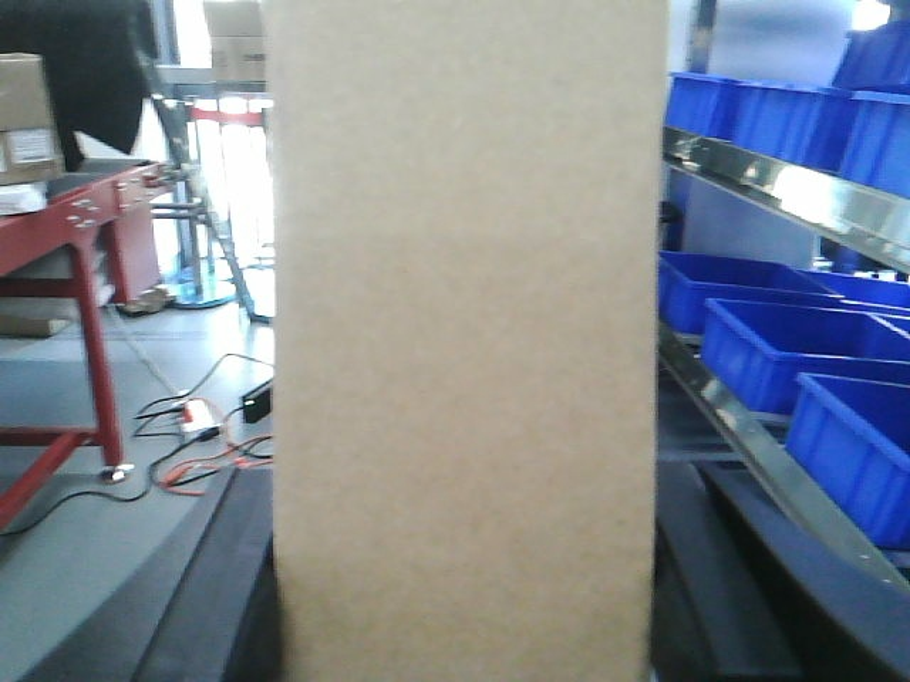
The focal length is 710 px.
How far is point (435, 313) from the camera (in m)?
0.09
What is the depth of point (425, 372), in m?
0.09
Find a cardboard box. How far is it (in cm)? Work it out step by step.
Pixel: (469, 284)
Endpoints: (276, 335), (655, 346)
Span in the image = sqrt((655 - 276)^2 + (346 - 335)^2) = 379 px
Actual span: about 4.5 cm
Distance = focal length * actual span / span in the image = 710 * 4.5 / 379 = 8.4 cm
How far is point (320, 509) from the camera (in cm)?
8.6
